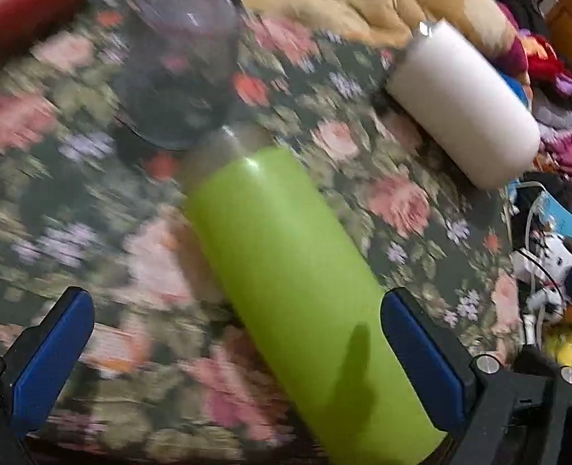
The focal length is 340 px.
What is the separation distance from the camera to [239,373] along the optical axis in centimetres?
16.5

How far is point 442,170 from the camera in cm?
27.1

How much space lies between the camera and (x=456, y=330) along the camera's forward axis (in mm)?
224

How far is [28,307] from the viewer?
13.5 cm

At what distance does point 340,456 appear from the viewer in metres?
0.131

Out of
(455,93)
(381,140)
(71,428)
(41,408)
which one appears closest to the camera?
(41,408)

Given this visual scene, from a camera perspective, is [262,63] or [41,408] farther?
[262,63]

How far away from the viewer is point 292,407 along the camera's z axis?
0.559 ft

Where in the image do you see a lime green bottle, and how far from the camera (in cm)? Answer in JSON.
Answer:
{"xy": [292, 274], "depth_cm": 13.6}

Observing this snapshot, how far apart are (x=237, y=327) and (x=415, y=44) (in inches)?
8.93

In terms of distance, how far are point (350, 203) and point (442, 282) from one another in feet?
0.302

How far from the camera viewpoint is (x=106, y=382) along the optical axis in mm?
140

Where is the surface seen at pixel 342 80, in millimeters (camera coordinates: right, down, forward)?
(50, -123, 262)

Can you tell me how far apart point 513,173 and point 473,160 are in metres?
0.037

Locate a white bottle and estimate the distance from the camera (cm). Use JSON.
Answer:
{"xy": [466, 102], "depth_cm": 21.8}

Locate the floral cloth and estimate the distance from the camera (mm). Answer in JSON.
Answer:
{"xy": [40, 236], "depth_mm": 148}

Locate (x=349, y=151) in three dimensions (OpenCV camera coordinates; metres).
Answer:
(0.046, -0.056, 0.237)

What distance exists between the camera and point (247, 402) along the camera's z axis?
0.532ft

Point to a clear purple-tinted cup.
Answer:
(180, 67)

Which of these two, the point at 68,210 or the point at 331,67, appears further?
the point at 331,67

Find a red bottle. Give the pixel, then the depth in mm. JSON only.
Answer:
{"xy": [12, 5], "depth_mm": 136}

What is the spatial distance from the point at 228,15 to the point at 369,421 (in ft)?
0.626
